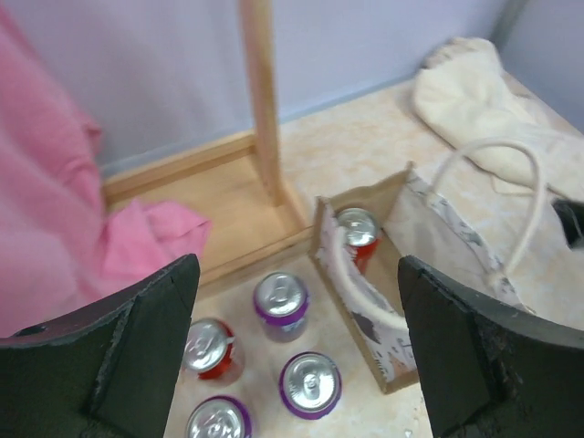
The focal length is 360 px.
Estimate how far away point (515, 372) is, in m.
0.069
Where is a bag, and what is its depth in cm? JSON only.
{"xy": [424, 228], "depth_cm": 47.2}
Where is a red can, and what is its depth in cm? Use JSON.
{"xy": [213, 353], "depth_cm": 36.9}
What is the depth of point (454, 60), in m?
0.682
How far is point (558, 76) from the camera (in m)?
0.724
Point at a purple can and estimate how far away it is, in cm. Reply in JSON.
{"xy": [280, 296], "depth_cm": 40.2}
